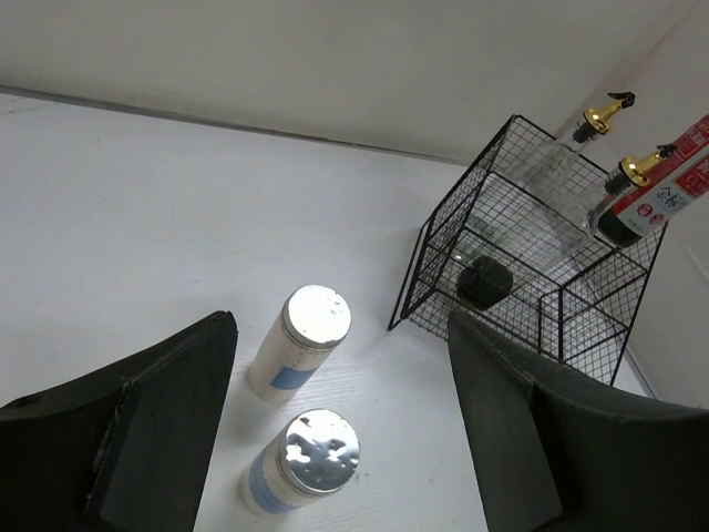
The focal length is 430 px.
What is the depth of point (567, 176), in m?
0.511
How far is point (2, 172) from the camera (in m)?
0.471
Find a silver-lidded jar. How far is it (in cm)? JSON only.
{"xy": [306, 464], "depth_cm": 29.7}
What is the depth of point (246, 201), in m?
0.593
